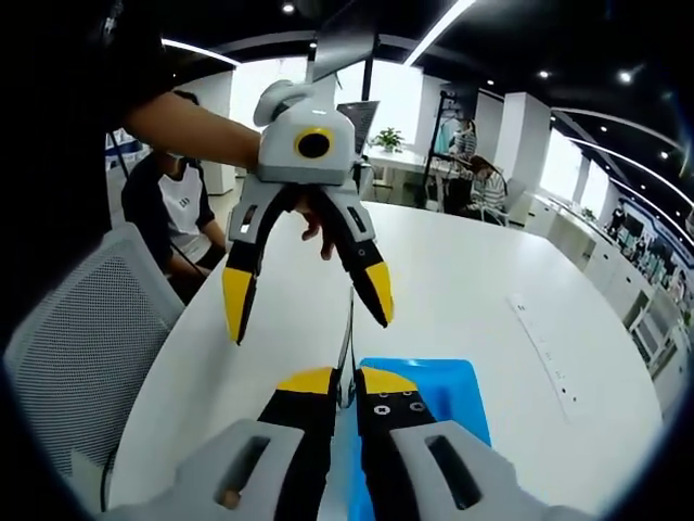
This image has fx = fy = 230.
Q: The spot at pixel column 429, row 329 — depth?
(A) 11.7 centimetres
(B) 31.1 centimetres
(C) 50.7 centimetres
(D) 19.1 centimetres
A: (B)
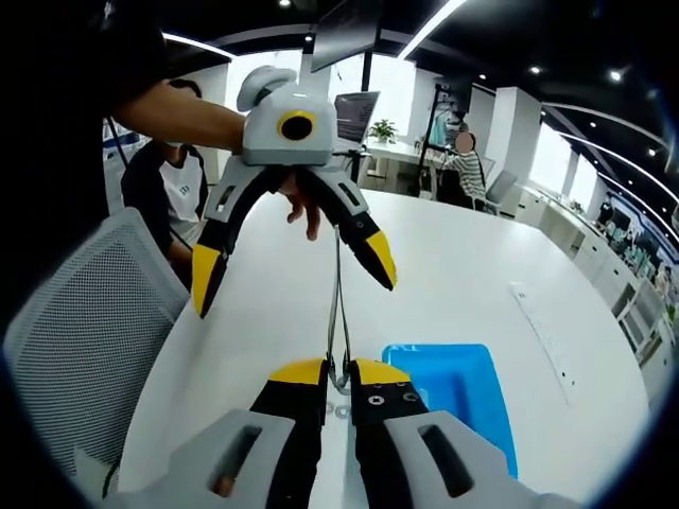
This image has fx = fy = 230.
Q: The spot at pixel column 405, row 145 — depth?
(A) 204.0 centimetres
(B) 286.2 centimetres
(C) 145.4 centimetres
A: (B)
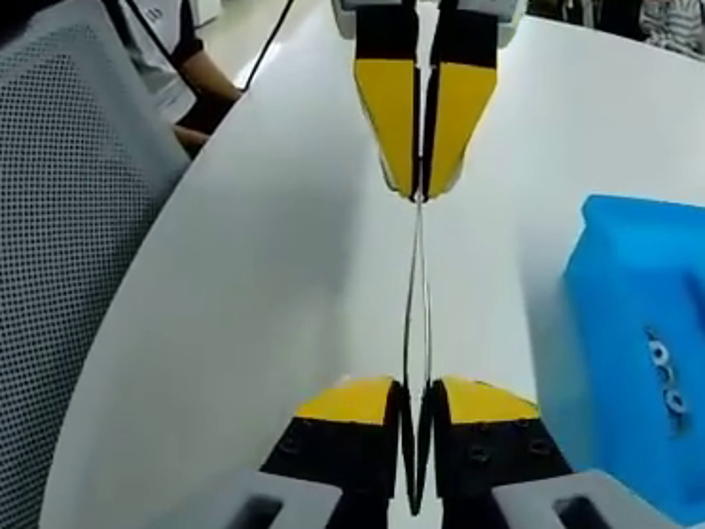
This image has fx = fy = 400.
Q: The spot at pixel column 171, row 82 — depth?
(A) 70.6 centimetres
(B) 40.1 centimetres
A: (A)
